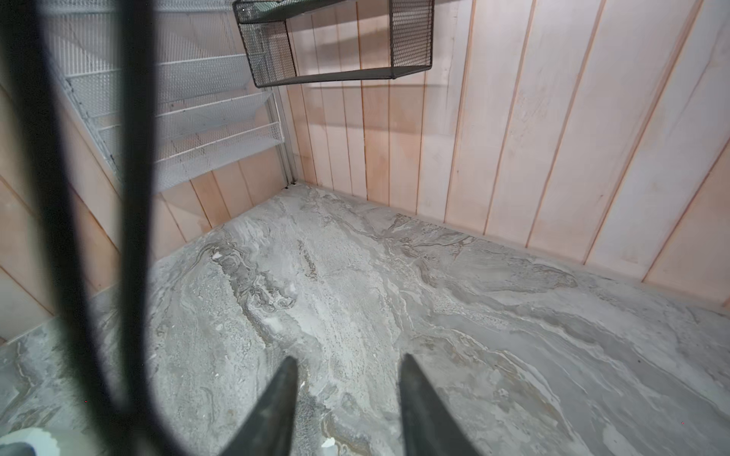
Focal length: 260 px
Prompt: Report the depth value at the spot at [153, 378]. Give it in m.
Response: 0.321 m

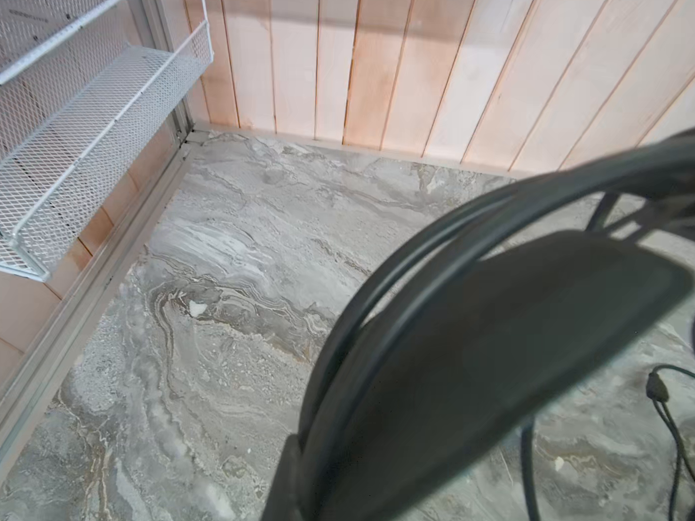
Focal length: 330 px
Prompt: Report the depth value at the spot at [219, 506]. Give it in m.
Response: 0.273 m

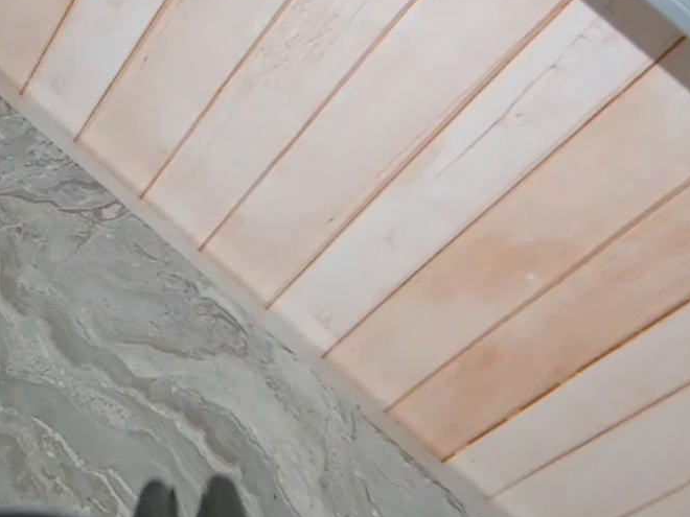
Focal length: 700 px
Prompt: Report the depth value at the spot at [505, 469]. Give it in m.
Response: 0.697 m

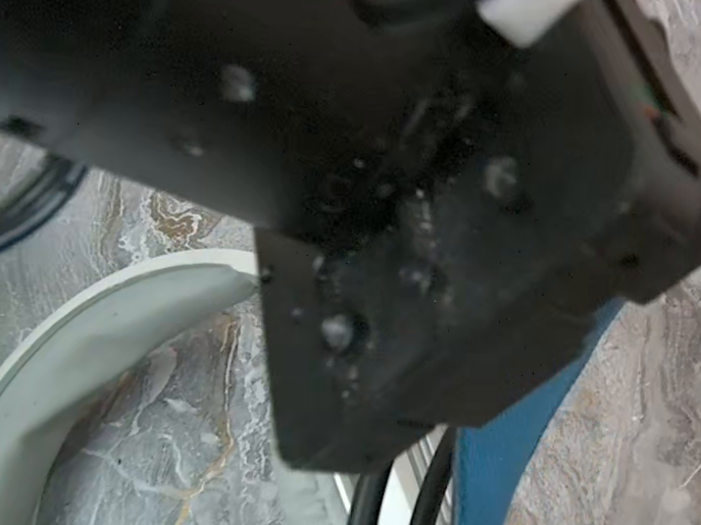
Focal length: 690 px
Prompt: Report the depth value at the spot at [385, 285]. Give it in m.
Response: 0.091 m

